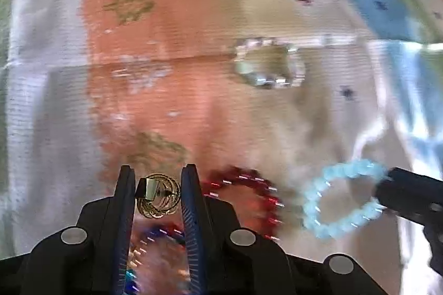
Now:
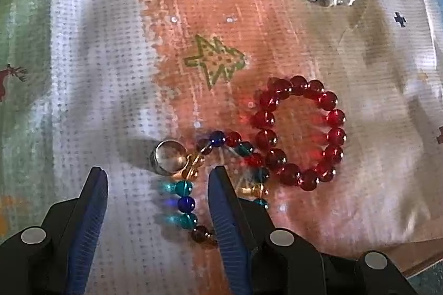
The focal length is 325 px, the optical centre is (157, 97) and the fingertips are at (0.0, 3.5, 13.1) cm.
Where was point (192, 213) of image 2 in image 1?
out of view
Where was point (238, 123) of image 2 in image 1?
[177, 216]
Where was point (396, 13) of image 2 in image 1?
[343, 87]
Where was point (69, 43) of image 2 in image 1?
[24, 140]
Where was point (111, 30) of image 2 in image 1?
[61, 128]
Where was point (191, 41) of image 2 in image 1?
[135, 138]
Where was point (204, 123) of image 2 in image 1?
[146, 217]
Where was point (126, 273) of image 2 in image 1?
out of view
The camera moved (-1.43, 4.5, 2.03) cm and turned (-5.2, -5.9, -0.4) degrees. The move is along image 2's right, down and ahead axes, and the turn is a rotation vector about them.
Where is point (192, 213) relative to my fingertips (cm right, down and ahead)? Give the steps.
Match in image 1: out of view, so can't triangulate
Depth by eye ≈ 17.0 cm
Right of the camera ≈ 1.9 cm
Down from the camera ≈ 6.3 cm
Offset = (right, down, depth) − fingertips = (1.9, 6.3, 17.0) − (0.0, 3.5, 13.1) = (1.9, 2.8, 3.9) cm
Between the fingers? no
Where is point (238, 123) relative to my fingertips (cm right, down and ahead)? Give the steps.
Match in image 1: (177, 216)
Lens distortion: too large to triangulate
Depth by eye ≈ 19.3 cm
Right of the camera ≈ 5.0 cm
Down from the camera ≈ 1.6 cm
Offset = (right, down, depth) − fingertips = (5.0, 1.6, 19.3) − (0.0, 3.5, 13.1) = (5.0, -1.9, 6.2) cm
Between the fingers? no
